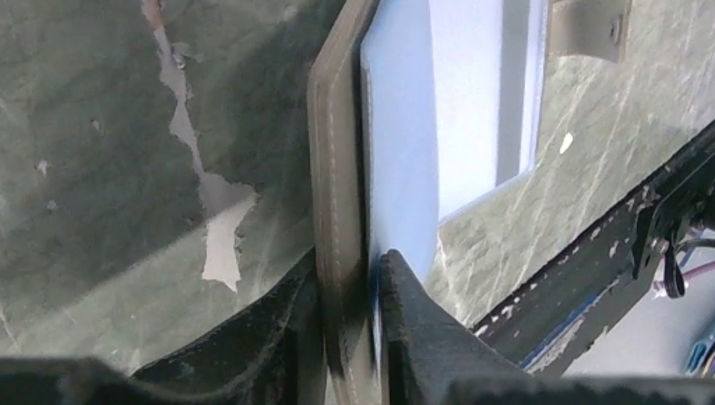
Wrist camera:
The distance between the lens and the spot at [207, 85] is 14 centimetres.
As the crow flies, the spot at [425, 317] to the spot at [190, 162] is 8 centimetres.
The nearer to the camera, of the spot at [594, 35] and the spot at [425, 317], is the spot at [425, 317].
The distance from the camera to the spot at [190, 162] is 15 centimetres.
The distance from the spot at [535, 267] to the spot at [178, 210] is 21 centimetres.
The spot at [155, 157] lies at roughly 14 centimetres from the camera.
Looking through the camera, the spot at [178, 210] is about 15 centimetres away.
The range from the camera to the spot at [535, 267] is 31 centimetres.
